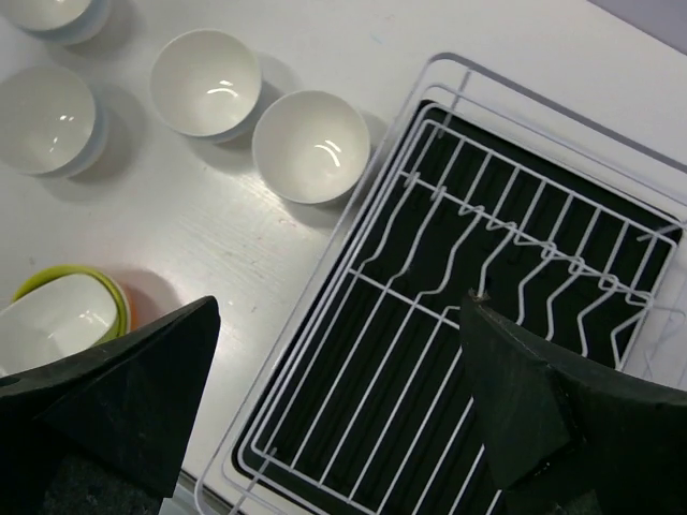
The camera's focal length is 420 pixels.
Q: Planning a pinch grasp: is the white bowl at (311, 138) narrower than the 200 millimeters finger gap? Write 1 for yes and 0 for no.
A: 1
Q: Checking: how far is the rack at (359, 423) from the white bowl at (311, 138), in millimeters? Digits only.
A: 295
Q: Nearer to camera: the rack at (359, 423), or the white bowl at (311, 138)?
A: rack
